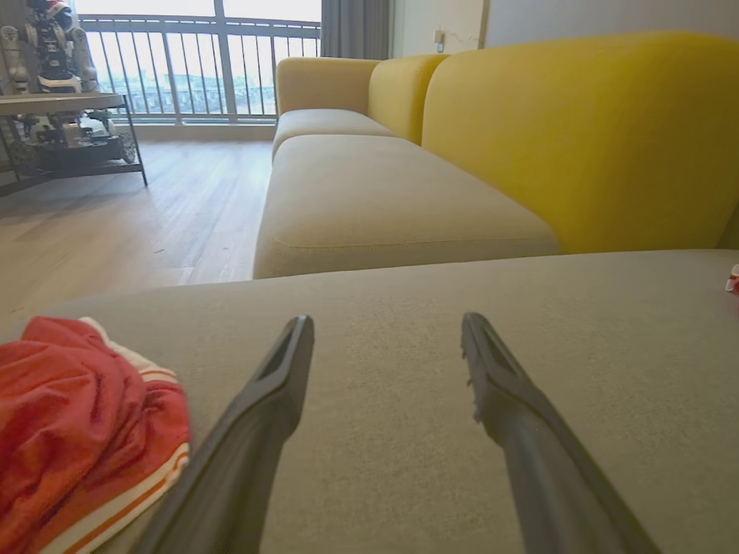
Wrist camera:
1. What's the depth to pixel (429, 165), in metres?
1.013
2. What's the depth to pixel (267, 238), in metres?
0.630
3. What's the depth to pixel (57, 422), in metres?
0.187
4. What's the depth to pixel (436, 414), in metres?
0.243
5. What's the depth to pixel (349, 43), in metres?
2.882
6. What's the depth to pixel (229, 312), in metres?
0.350
